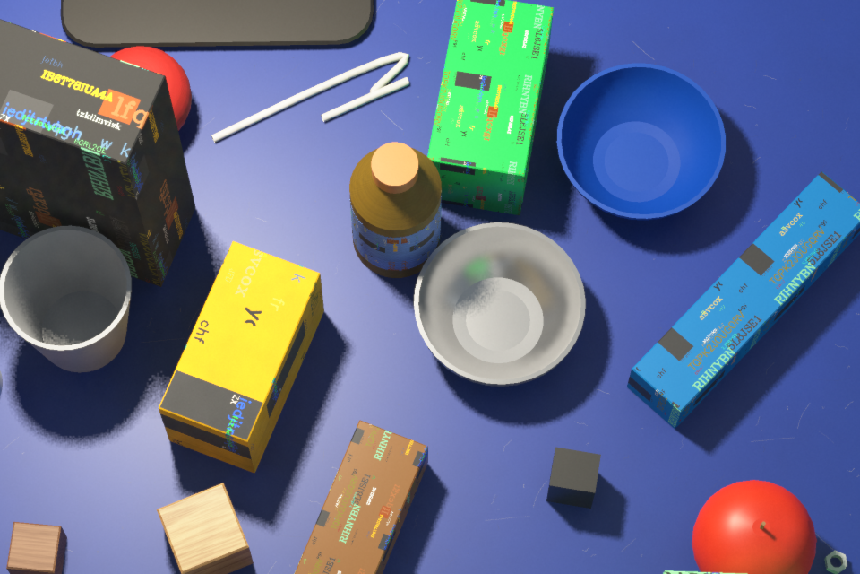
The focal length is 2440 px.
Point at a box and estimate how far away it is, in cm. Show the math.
Pixel: (746, 300)
Endpoints: (647, 405), (847, 193)
Apparent size = √((847 - 647)² + (405 - 193)²) = 291 px
Actual size ≈ 19.7 cm
Distance = focal length · actual size / apparent size = 2440 · 19.7 / 291 = 165.2 cm
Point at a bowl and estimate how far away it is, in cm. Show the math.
Pixel: (640, 141)
Endpoints: (569, 177), (714, 104)
Apparent size = √((714 - 569)² + (177 - 104)²) = 162 px
Actual size ≈ 11.1 cm
Distance = focal length · actual size / apparent size = 2440 · 11.1 / 162 = 167.2 cm
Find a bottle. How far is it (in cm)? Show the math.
Pixel: (395, 210)
Endpoints: (350, 210), (440, 210)
Apparent size = 440 - 350 = 90 px
Actual size ≈ 5.8 cm
Distance = focal length · actual size / apparent size = 2440 · 5.8 / 90 = 157.2 cm
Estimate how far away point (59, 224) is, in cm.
161.1
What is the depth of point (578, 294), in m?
1.620
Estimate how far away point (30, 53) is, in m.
1.479
